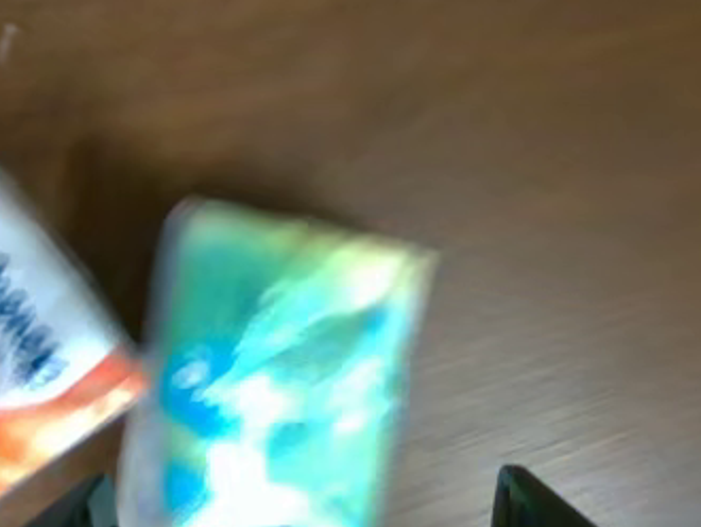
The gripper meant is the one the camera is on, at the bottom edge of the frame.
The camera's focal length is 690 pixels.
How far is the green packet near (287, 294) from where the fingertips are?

5.0 centimeters

